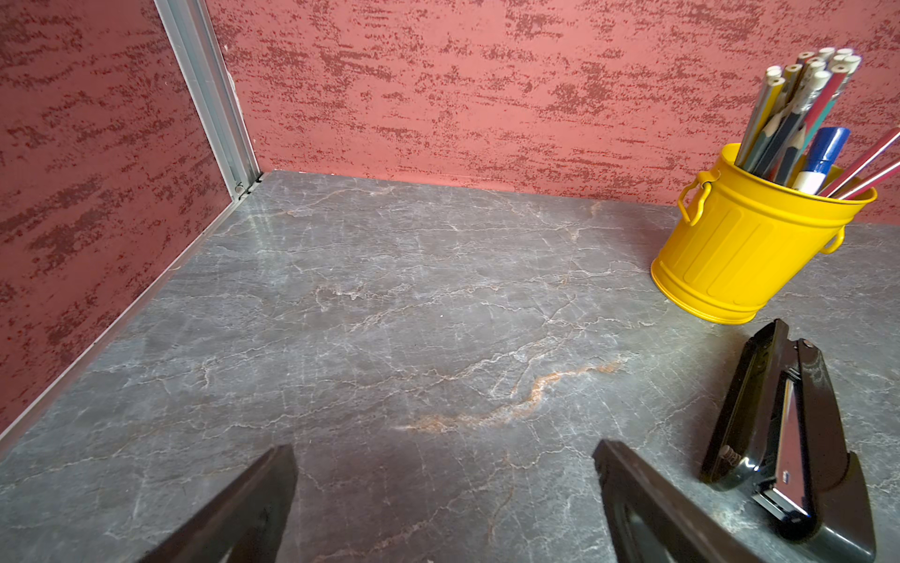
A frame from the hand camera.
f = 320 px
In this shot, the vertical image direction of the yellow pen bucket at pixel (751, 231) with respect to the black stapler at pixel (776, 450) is up.
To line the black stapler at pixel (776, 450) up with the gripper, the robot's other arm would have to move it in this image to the left.
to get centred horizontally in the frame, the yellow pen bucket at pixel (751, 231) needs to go left.
